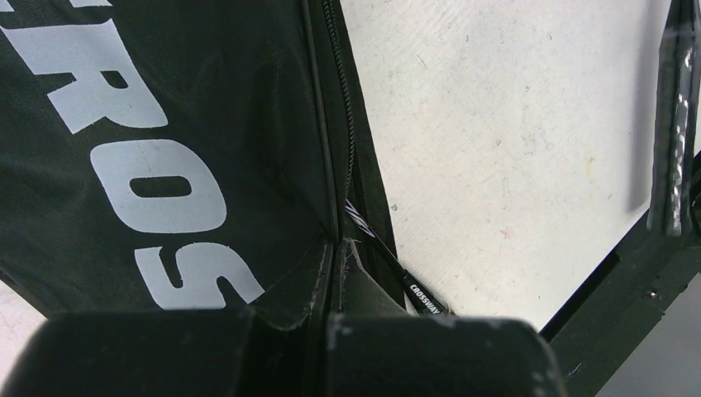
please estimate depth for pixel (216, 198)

About 8.0 in.

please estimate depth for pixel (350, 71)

About 8.3 in.

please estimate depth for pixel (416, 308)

About 11.0 in.

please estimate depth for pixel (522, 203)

About 11.4 in.

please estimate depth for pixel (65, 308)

About 7.5 in.

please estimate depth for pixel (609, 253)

About 14.0 in.

